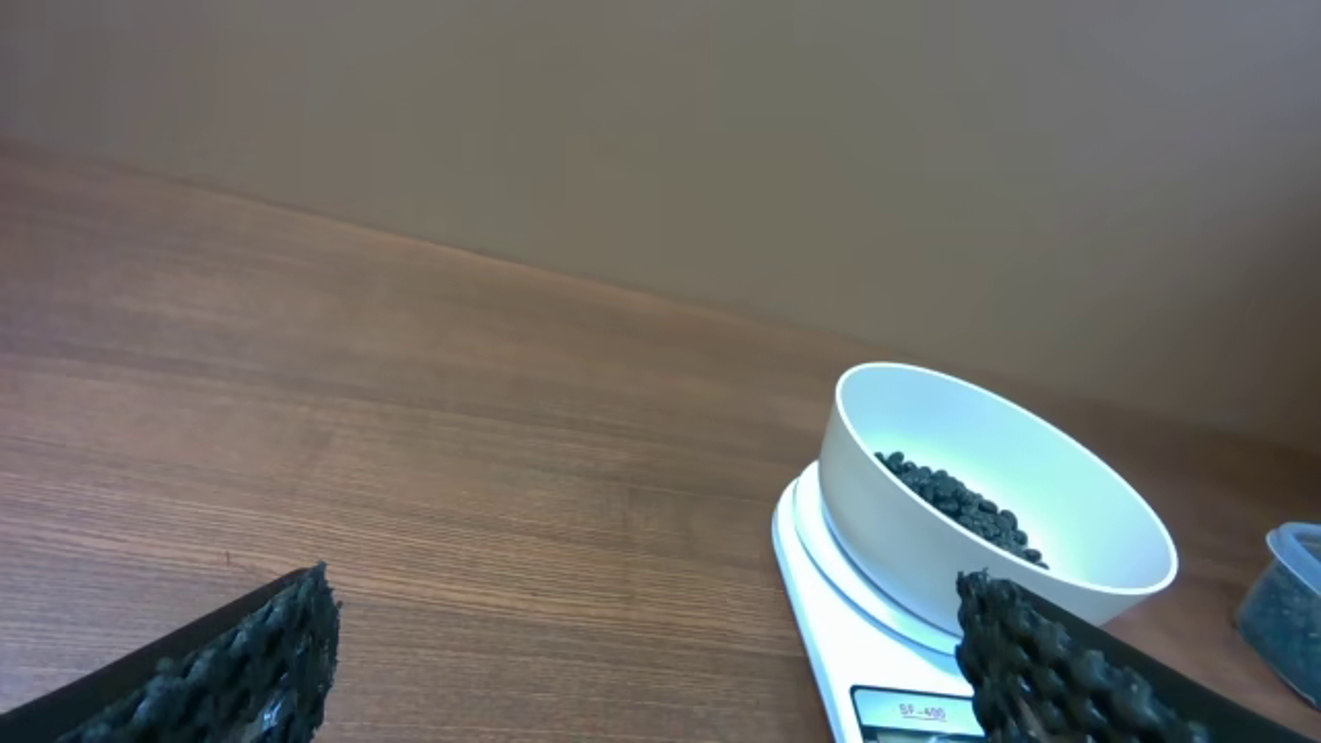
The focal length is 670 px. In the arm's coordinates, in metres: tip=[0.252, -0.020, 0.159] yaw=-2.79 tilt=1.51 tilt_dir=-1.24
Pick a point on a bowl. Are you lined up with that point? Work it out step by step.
Bowl: at (991, 514)
Spot straight below the gripper: below the image
Gap right in the image ≈ 0.221 m
Gap up in the image ≈ 0.214 m
Image right, in the arm's axes = (cos(yaw), sin(yaw)) = (cos(-2.79), sin(-2.79)) = (-0.939, -0.344)
Image up, in the arm's axes = (-sin(yaw), cos(yaw)) = (0.344, -0.939)
Move = gap right * image right + gap up * image up = 0.221 * (-0.939, -0.344) + 0.214 * (0.344, -0.939) = (-0.134, -0.277) m
Goal = tip + move = (0.252, -0.020) + (-0.134, -0.277) = (0.118, -0.297) m
Distance to move = sqrt((-0.134)^2 + (-0.277)^2) = 0.308 m
Lined up (within 0.02 m)? 0.308 >= 0.02, so no
